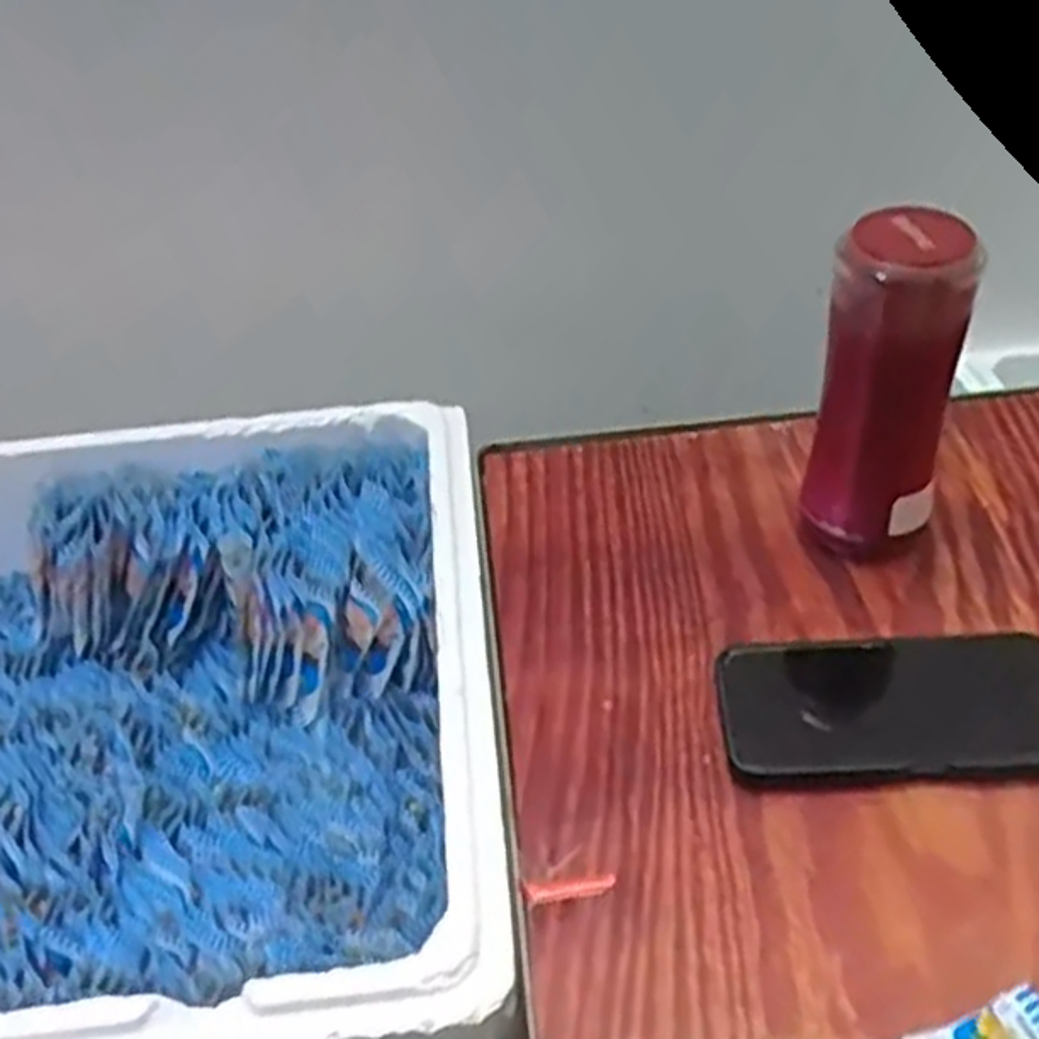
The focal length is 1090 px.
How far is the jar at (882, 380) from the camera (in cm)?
57.1
